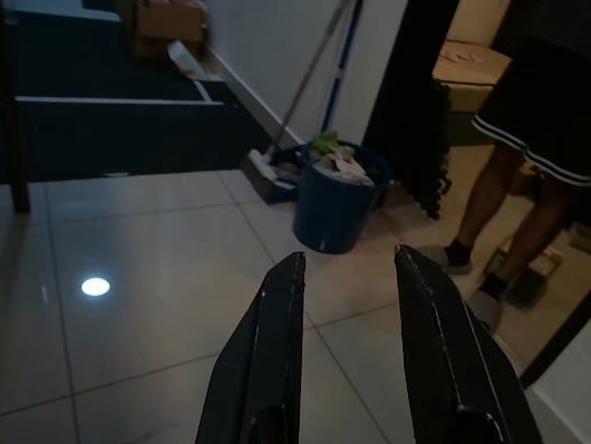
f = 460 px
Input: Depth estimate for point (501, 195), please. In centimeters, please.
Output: It's 138.0 cm away.
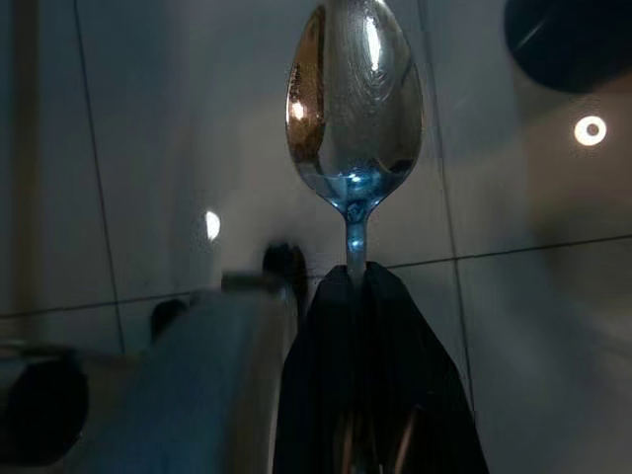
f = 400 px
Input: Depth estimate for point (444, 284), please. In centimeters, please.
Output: It's 65.9 cm away.
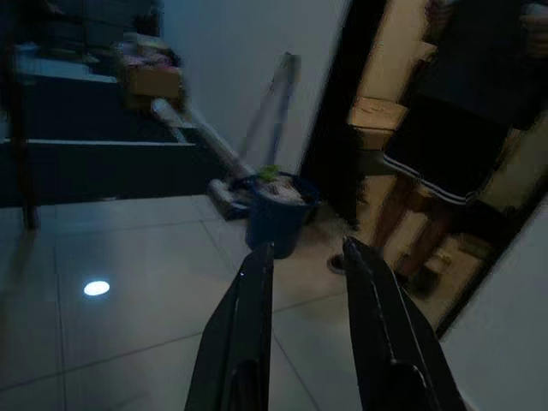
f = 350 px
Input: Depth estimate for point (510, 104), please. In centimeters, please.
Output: It's 106.9 cm away.
